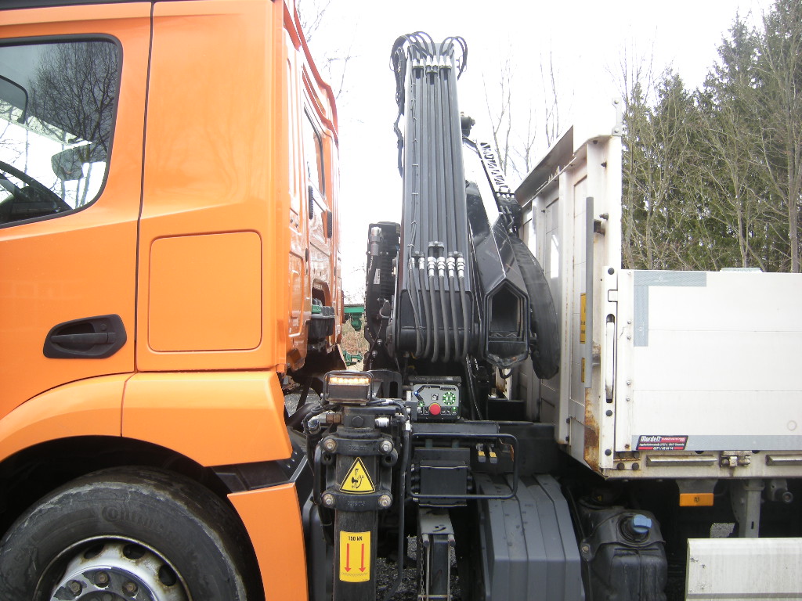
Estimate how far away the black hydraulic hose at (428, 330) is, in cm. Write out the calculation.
Edges: (422, 264), (428, 351)
Actual size ≈ 35.7 cm
Size in pixels = √((428 − 422)² + (351 − 264)²) = 87 px
Focal length ≈ 650 px
Depth = focal length × actual size ÷ size in pixels = 650 × 35.7 ÷ 87 = 266.7 cm
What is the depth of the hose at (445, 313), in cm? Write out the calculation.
Edges: (444, 276), (446, 362)
Actual size ≈ 35.2 cm
Size in pixels = √((446 − 444)² + (362 − 276)²) = 86 px
Depth = focal length × actual size ÷ size in pixels = 650 × 35.2 ÷ 86 = 266.0 cm
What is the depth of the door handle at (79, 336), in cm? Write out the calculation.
Edges: (43, 347), (126, 335)
Actual size ≈ 30.3 cm
Size in pixels = √((126 − 43)² + (347 − 335)²) = 84 px
Depth = focal length × actual size ÷ size in pixels = 650 × 30.3 ÷ 84 = 234.5 cm
